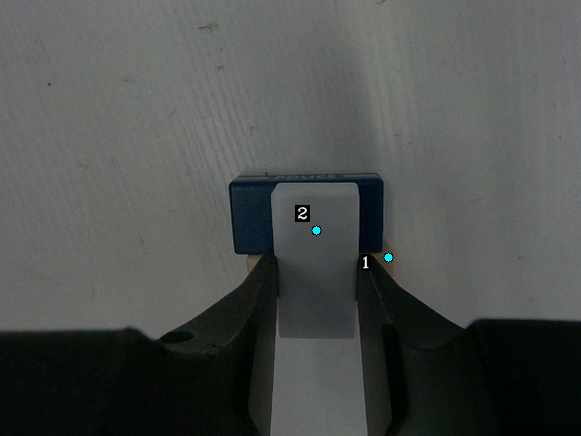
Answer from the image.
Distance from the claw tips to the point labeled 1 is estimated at 2.8cm.
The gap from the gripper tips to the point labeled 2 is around 1.4cm.
